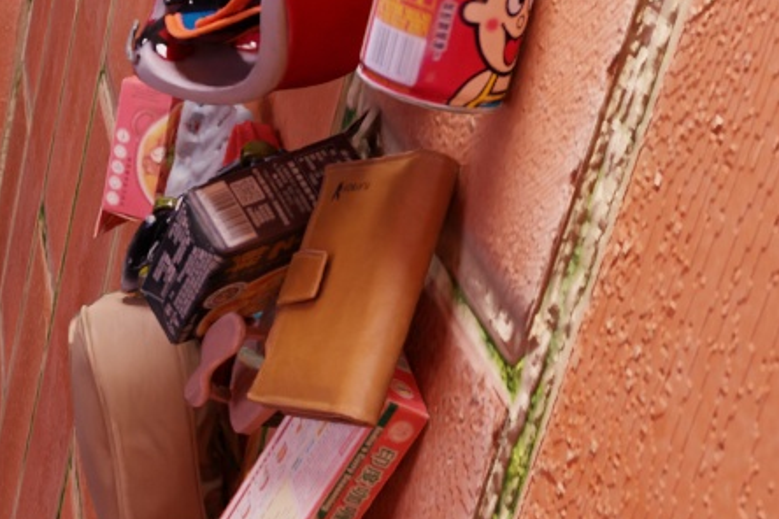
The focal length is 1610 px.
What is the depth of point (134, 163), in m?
1.221
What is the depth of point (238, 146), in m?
1.111
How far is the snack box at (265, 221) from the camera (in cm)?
88.3
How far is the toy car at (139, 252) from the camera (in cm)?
101.8
